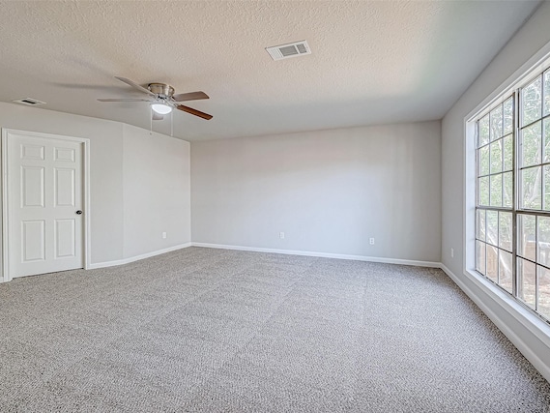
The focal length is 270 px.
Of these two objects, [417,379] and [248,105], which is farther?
[248,105]

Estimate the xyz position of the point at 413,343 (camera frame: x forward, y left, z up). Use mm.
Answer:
(2203, -1133, -1125)

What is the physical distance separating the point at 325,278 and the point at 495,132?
266 cm

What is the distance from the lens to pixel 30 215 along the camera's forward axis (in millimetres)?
3982

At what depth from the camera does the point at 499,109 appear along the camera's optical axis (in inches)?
106

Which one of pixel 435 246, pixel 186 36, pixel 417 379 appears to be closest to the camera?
pixel 417 379

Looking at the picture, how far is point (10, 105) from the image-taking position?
3715mm

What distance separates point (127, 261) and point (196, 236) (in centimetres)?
179

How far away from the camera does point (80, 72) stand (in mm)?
2714

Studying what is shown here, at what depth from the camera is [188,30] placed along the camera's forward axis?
2.05 meters

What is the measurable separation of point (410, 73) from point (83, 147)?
4788 millimetres

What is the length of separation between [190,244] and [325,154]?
3.72 m

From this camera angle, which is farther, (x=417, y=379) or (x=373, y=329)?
(x=373, y=329)

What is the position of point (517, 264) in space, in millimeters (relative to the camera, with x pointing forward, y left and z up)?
(2314, -2088, -499)

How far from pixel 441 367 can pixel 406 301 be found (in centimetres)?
125

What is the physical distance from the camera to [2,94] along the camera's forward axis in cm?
335

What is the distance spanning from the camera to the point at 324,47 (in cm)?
229

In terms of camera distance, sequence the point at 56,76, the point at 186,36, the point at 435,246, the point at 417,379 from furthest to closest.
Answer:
the point at 435,246 > the point at 56,76 > the point at 186,36 > the point at 417,379

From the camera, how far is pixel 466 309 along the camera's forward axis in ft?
9.39

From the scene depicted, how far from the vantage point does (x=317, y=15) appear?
6.18ft

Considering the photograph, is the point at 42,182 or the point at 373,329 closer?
the point at 373,329

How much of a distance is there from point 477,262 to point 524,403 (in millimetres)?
1996

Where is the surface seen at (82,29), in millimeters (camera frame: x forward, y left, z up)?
(2033, 1457, 1341)
